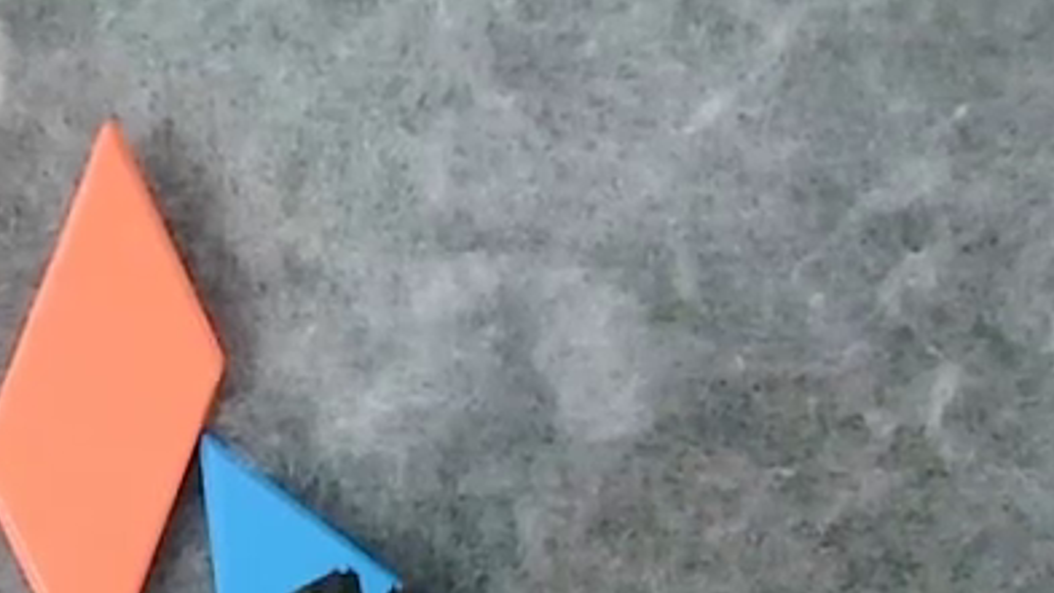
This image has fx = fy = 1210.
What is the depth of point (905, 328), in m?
0.172
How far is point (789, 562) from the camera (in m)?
0.171
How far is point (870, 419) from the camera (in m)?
0.172
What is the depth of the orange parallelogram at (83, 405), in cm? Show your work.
Actual size ≈ 2.6 cm
Edges: (2, 375), (193, 446)
Size in the image = √((193 - 2)² + (446 - 375)²) = 204 px
Distance = focal length · actual size / size in the image = 1210 · 2.6 / 204 = 15.4 cm
